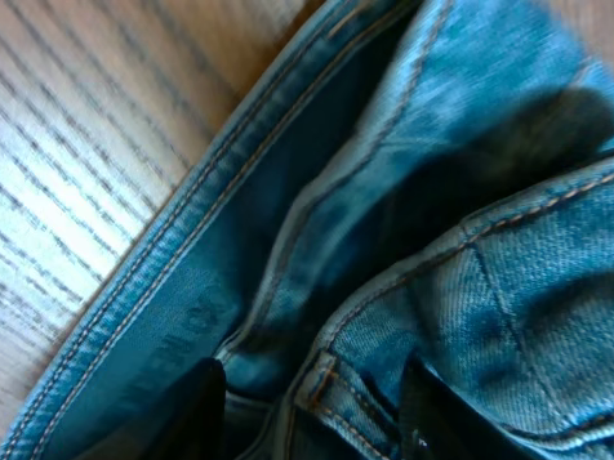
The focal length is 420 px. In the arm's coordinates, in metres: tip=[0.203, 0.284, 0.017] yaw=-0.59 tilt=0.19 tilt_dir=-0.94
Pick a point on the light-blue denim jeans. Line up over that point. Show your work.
Light-blue denim jeans: at (430, 249)
Spot straight below the gripper: (299, 326)
Gap right in the picture ≈ 0.033 m
Gap up in the picture ≈ 0.022 m
Picture right, in the arm's axes = (cos(yaw), sin(yaw)) = (cos(-0.59), sin(-0.59)) = (0.831, -0.556)
Picture up, in the arm's axes = (-sin(yaw), cos(yaw)) = (0.556, 0.831)
Move = gap right × picture right + gap up × picture up = 0.033 × (0.831, -0.556) + 0.022 × (0.556, 0.831) = (0.040, 0.000) m
New position = tip + move = (0.203, 0.284) + (0.040, 0.000) = (0.243, 0.284) m
Distance to move = √(0.040² + 0.000²) = 0.040 m
Already lined up (within 0.02 m)? 0.040 ≥ 0.02, so no
